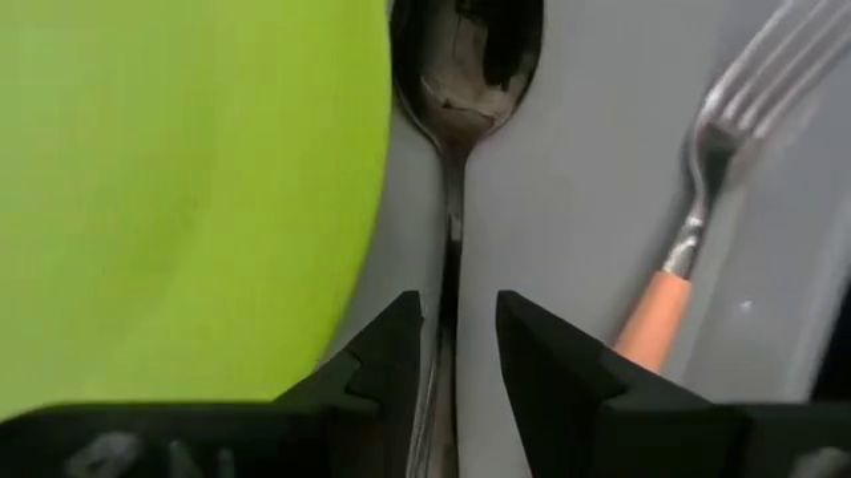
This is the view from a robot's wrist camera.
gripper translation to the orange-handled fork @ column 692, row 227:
3 in right / 1 in up / 1 in forward
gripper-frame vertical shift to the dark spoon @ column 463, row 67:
2 in up
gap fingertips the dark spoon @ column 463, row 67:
3 in
